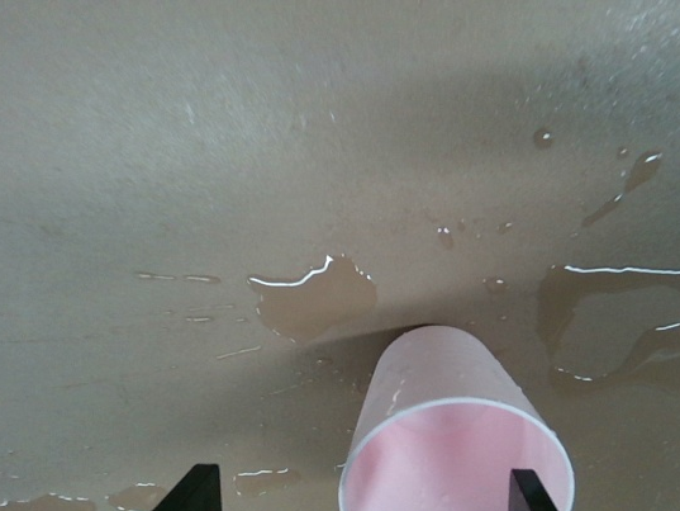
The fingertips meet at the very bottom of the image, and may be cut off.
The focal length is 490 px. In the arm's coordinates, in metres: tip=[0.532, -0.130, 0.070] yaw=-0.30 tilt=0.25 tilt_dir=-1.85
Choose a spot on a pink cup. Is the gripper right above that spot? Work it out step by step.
Pink cup: pixel (447, 424)
Where the gripper would land: (367, 475)
Gap right in the image ≈ 0.036 m
Gap up in the image ≈ -0.020 m (measured parallel to the ground, though from here the point appears above the landing spot)
Image right, in the arm's axes = (cos(yaw), sin(yaw)) = (cos(-0.30), sin(-0.30)) = (0.955, -0.296)
Image up, in the arm's axes = (-sin(yaw), cos(yaw)) = (0.296, 0.955)
Move = gap right * image right + gap up * image up = 0.036 * (0.955, -0.296) + (-0.020) * (0.296, 0.955) = (0.028, -0.030) m
Target = tip + move = (0.532, -0.130) + (0.028, -0.030) = (0.560, -0.160) m
Length of the move = sqrt(0.028^2 + (-0.030)^2) = 0.041 m
Lined up (within 0.02 m)? 0.041 >= 0.02, so no
